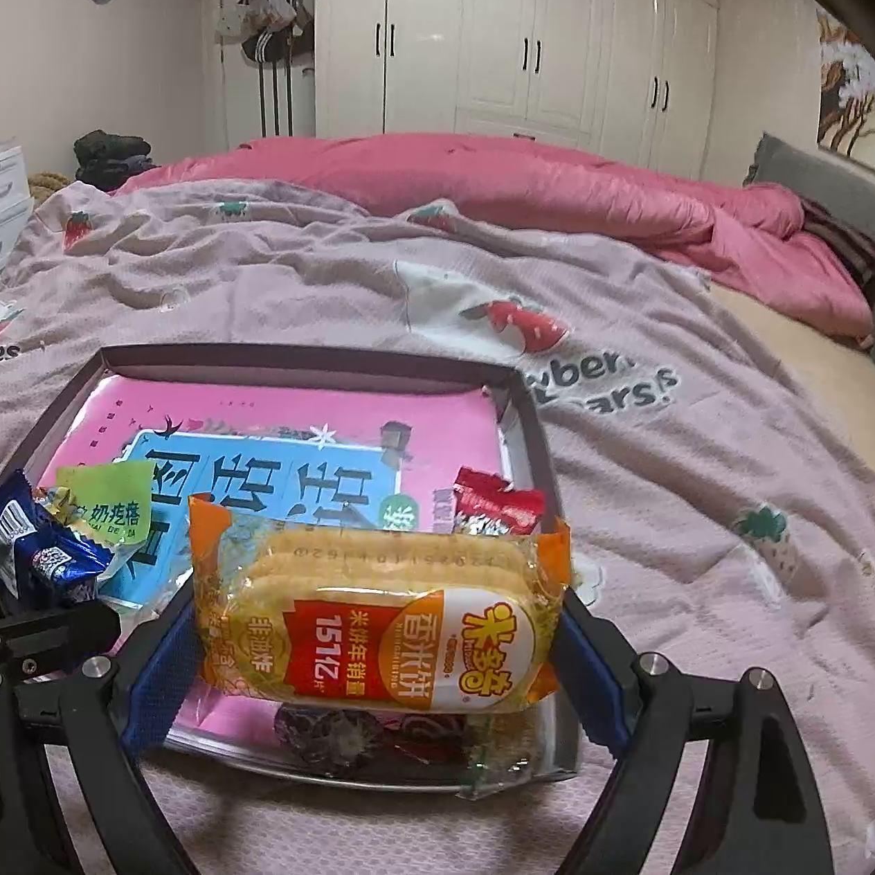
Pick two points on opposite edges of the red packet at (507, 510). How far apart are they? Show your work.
Real span ≈ 3.6 cm
Endpoints: (454, 496), (541, 519)
Apparent span = √((541 − 454)² + (519 − 496)²) = 90 px
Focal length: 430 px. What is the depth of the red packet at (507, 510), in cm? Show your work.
Depth = focal length × real span / apparent span = 430 × 3.6 / 90 = 17.2 cm
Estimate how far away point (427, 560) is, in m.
0.10
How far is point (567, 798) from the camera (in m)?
0.11
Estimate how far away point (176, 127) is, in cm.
191.3
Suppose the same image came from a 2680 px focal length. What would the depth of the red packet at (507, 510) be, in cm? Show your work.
Depth = focal length × real span / apparent span = 2680 × 3.6 / 90 = 107.2 cm
